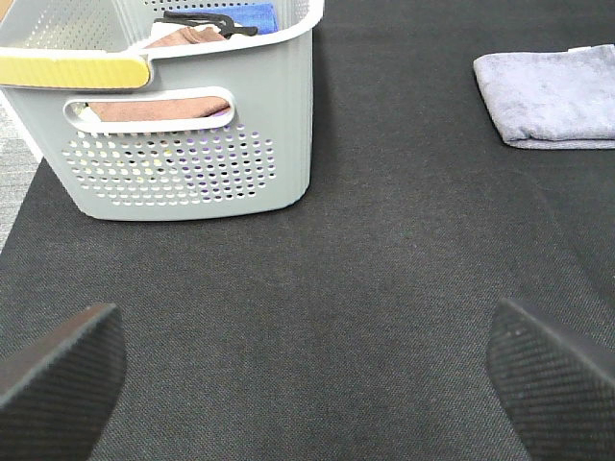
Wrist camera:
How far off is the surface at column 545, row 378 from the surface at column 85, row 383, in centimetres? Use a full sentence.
The direct distance between the surface at column 85, row 383 and the surface at column 545, row 378 works out to 9 cm.

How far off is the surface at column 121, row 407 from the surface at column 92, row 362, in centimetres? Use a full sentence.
The direct distance between the surface at column 92, row 362 and the surface at column 121, row 407 works out to 28 cm.

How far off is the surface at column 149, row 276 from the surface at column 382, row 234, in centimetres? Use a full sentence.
The direct distance between the surface at column 382, row 234 and the surface at column 149, row 276 works out to 21 cm.

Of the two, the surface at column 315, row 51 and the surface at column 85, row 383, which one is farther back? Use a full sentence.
From the camera's viewpoint, the farther of the surface at column 315, row 51 and the surface at column 85, row 383 is the surface at column 315, row 51.

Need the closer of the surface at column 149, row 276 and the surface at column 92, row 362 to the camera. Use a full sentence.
Comparing the surface at column 149, row 276 with the surface at column 92, row 362, the nearer to the camera is the surface at column 92, row 362.

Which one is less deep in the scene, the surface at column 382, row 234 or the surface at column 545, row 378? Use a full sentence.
Between the surface at column 382, row 234 and the surface at column 545, row 378, the one that comes first in depth is the surface at column 545, row 378.

